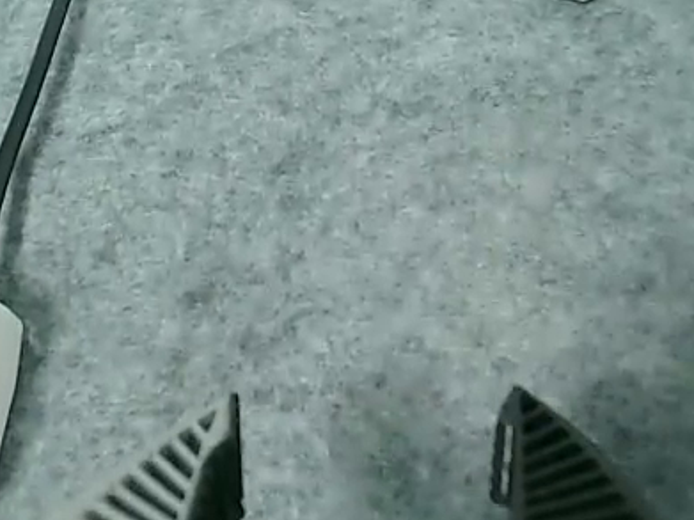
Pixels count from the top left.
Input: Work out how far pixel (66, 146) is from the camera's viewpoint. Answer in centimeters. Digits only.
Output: 19.7
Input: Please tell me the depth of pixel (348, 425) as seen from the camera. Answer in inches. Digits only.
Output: 6.3
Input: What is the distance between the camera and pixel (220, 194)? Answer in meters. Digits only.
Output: 0.186
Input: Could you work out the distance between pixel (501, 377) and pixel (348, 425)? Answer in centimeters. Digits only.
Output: 3.2
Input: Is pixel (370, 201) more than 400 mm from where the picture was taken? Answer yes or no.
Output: no
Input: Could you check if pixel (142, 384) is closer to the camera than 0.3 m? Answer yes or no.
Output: yes
